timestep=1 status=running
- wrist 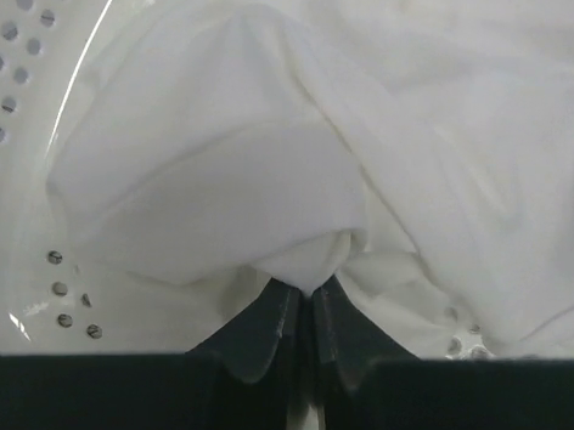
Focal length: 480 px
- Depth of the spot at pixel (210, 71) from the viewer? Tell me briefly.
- About 14.8 cm from the camera.
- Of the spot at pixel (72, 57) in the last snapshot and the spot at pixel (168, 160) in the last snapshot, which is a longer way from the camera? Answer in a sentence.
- It's the spot at pixel (72, 57) in the last snapshot.
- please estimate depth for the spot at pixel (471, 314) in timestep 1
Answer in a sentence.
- I'd estimate 15.8 cm.
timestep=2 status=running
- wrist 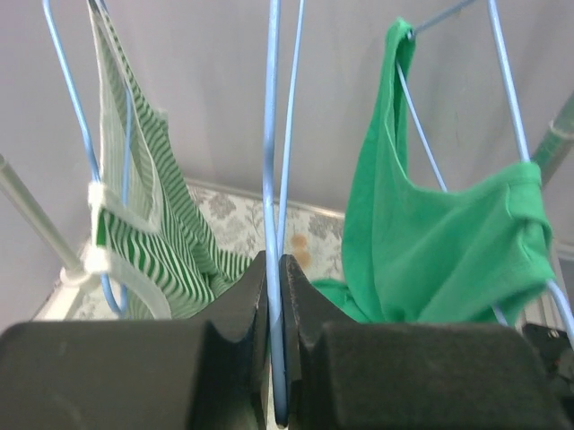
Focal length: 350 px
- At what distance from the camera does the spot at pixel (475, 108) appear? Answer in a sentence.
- It's roughly 49.6 cm from the lens.
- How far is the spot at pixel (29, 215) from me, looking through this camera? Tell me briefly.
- 45.0 cm from the camera.
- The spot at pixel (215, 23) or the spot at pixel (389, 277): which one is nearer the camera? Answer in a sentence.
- Pretty sure it's the spot at pixel (389, 277).
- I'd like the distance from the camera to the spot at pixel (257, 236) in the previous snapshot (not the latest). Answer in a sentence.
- I'd estimate 13.8 cm.
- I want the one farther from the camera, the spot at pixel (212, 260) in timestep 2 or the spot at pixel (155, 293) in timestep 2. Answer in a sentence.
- I'd go with the spot at pixel (212, 260) in timestep 2.
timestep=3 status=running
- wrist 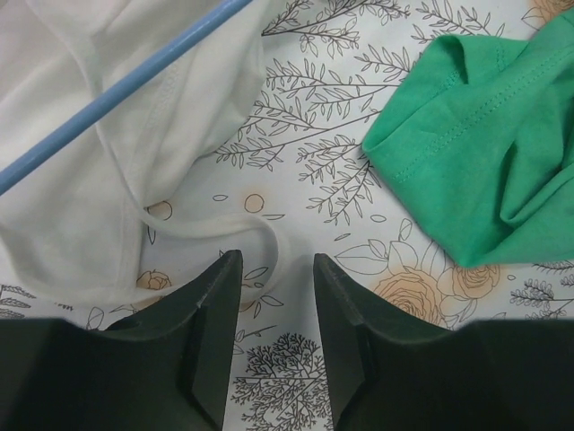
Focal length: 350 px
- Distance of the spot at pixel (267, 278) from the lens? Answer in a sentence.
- The camera is 15.6 cm from the spot at pixel (267, 278).
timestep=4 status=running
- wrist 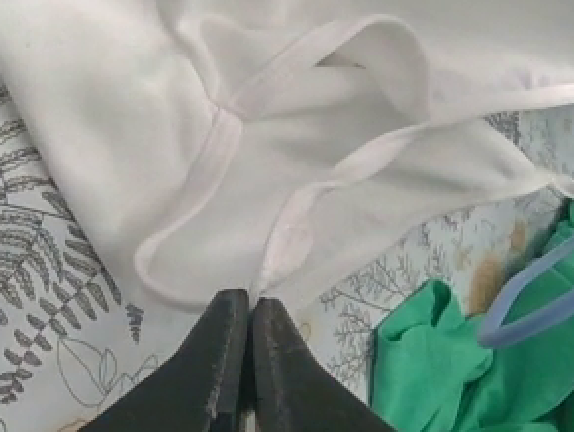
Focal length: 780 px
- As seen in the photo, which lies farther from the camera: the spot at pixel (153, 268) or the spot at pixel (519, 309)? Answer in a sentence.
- My answer is the spot at pixel (519, 309).
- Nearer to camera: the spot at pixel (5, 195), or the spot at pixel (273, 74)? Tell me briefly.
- Going with the spot at pixel (5, 195).
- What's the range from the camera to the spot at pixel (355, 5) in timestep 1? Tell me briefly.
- 15.7 cm, roughly.
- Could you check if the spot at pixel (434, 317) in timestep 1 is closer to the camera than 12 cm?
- nope
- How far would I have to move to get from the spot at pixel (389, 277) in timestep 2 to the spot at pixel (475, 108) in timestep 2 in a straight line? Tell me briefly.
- Approximately 30.5 cm.
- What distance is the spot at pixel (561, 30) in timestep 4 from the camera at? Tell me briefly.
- 26.3 cm from the camera.
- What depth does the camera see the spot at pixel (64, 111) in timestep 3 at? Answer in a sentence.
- It's 13.2 cm away.
